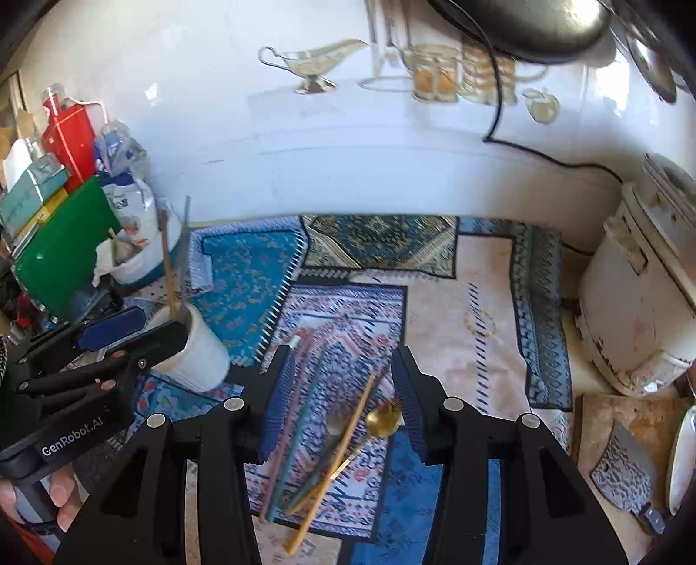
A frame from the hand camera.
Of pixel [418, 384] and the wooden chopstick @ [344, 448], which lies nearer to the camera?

Pixel [418, 384].

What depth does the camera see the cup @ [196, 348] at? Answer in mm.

260mm.

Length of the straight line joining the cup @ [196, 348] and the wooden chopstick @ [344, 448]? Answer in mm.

192mm.

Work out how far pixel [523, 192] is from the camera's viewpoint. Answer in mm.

293mm.

